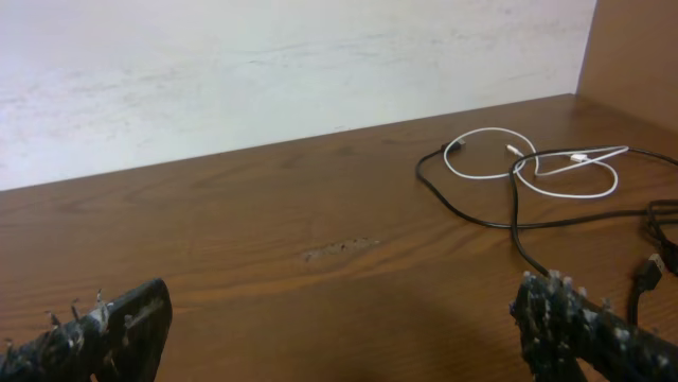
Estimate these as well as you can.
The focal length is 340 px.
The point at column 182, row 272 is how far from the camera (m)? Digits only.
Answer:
0.353
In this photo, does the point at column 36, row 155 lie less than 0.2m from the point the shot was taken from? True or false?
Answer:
false
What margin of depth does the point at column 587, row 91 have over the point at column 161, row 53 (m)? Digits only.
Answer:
0.105
